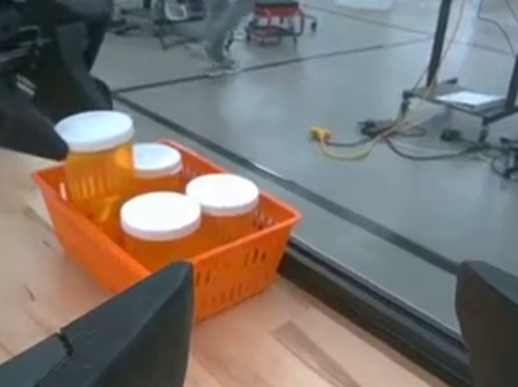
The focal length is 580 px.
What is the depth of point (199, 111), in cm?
320.9
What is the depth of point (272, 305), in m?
0.37
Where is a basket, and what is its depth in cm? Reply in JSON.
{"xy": [236, 268], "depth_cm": 34.0}
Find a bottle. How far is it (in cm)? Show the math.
Position in the image: (159, 216)
Opposite edges: (124, 232), (197, 232)
Size in pixels = 197 - 124 = 73 px
True size ≈ 4.0 cm
Distance = focal length × true size / size in pixels = 580 × 4.0 / 73 = 31.8 cm
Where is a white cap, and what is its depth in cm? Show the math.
Position in the image: (93, 132)
Opposite edges: (56, 131), (133, 131)
Size in pixels = 133 - 56 = 77 px
True size ≈ 4.4 cm
Distance = focal length × true size / size in pixels = 580 × 4.4 / 77 = 33.1 cm
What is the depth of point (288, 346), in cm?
34.0
